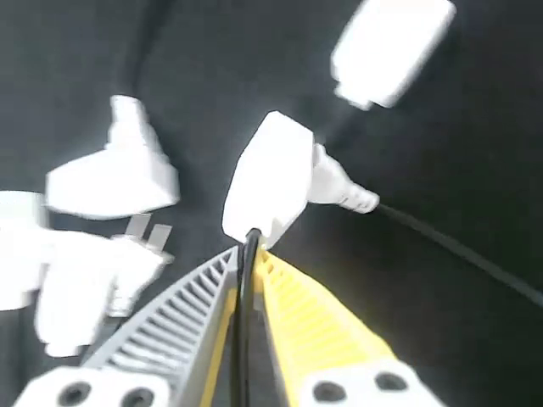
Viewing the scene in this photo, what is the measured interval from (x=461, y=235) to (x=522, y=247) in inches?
1.02

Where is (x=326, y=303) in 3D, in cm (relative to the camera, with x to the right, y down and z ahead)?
(1.7, 2.7, 10.1)

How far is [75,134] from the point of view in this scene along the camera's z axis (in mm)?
222

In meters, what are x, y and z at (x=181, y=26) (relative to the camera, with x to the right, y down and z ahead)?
(-0.046, -0.098, 0.221)

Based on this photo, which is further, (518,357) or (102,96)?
(102,96)

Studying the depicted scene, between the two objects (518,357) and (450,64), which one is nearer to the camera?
(518,357)

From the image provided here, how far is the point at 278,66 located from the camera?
8.18 inches

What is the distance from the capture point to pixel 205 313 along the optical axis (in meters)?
0.097

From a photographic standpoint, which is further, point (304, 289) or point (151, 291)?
point (151, 291)

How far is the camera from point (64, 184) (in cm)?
18.9

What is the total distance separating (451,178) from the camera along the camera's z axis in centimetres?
18.5

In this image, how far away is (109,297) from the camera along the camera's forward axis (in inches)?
7.54

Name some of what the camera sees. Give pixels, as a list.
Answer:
- white plug (269, 174)

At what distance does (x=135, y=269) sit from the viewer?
0.631 ft

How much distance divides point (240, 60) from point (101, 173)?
0.312 feet

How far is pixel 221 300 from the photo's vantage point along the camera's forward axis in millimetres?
105

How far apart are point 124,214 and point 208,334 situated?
0.135 meters
